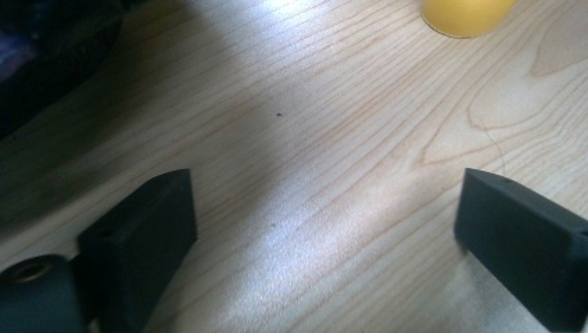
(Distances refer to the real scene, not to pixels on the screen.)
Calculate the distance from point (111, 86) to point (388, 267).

13.4cm

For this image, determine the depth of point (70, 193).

11.0cm

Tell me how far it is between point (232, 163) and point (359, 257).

5.7cm

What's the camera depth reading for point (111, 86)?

13.0cm

